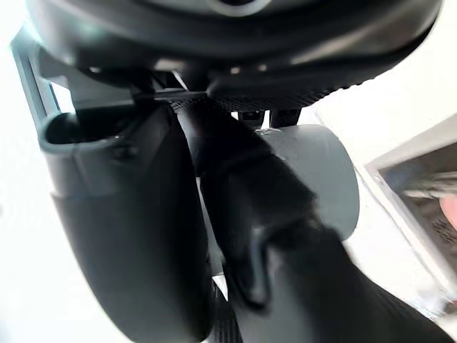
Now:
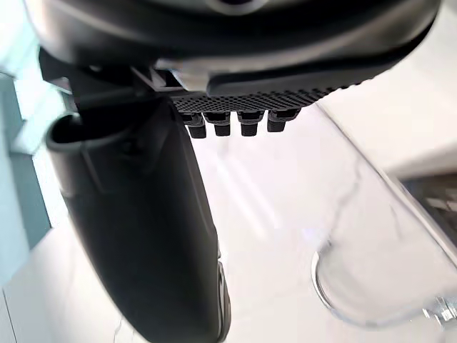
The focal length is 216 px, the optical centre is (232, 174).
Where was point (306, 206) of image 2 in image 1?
hidden
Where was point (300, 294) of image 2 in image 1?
hidden
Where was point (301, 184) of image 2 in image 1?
hidden
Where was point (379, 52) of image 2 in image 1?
on the gripper
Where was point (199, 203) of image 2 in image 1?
on the gripper
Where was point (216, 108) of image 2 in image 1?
on the gripper
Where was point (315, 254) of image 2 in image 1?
hidden
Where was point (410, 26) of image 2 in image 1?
on the gripper
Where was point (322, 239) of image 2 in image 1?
hidden
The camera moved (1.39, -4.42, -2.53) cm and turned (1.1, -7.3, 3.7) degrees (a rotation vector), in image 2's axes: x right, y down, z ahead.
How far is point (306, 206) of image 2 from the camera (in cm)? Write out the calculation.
Match in image 1: hidden, so can't triangulate
Estimated depth ~ 62.2 cm
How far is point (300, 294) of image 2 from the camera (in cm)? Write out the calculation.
Match in image 1: hidden, so can't triangulate
Estimated depth ~ 59.4 cm
